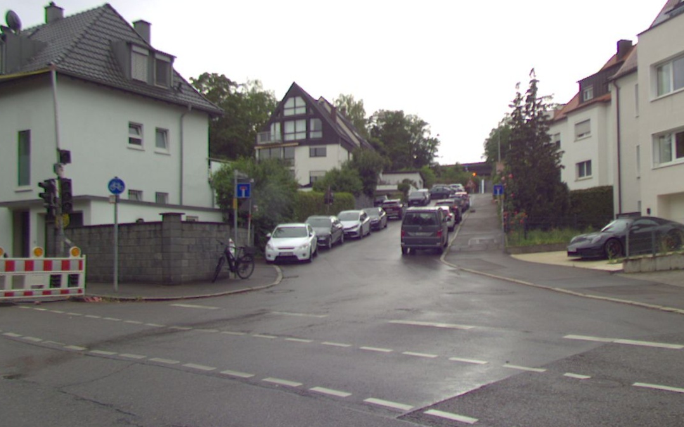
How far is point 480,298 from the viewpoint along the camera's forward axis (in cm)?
1347

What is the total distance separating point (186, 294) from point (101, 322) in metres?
4.17

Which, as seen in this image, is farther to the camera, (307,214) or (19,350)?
(307,214)

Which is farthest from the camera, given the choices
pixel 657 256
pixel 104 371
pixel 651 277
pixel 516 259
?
pixel 104 371

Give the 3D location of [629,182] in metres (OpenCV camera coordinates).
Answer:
(14.63, -1.52, 31.18)

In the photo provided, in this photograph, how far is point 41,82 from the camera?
25839 mm

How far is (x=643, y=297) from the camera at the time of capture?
1232 centimetres

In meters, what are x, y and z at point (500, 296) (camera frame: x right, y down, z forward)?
(3.46, 1.77, 13.53)

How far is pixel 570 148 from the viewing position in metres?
46.0

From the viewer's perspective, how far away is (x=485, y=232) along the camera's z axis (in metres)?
37.8

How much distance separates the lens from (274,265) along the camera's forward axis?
25.1 metres

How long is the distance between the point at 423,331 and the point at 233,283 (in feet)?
33.4

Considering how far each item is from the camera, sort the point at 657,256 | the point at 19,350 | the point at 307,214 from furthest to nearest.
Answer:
the point at 307,214, the point at 657,256, the point at 19,350

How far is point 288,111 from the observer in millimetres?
71450

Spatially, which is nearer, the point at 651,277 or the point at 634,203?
the point at 651,277

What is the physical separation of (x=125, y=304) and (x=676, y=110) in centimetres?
2287

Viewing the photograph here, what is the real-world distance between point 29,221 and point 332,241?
42.6 ft

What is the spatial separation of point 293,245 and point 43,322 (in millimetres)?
13054

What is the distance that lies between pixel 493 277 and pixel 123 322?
1070cm

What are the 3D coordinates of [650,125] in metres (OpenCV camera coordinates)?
(13.87, -3.83, 27.55)

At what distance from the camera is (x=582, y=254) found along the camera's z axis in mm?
20626

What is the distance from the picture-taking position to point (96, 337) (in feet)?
33.3
